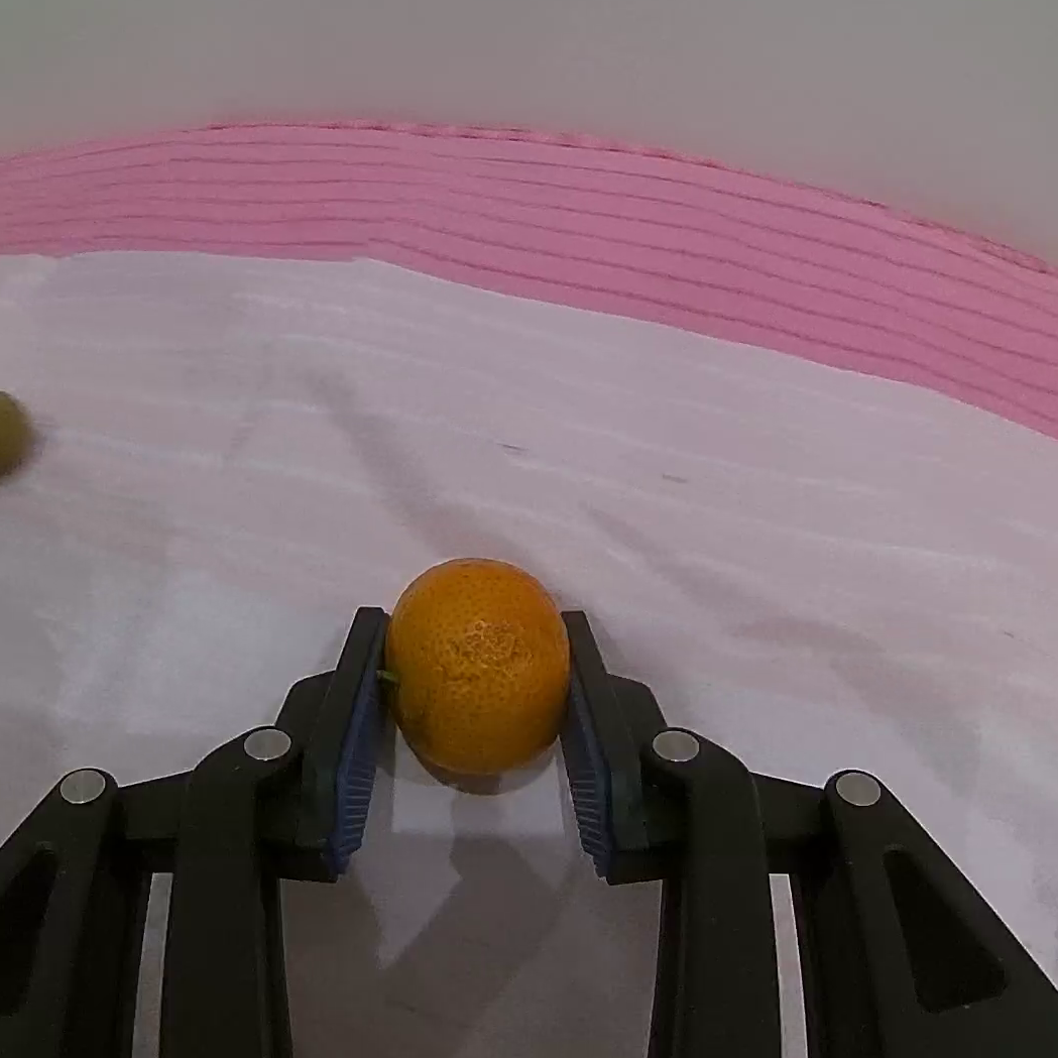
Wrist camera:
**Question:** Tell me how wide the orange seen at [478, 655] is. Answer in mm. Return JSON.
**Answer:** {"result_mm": 30}

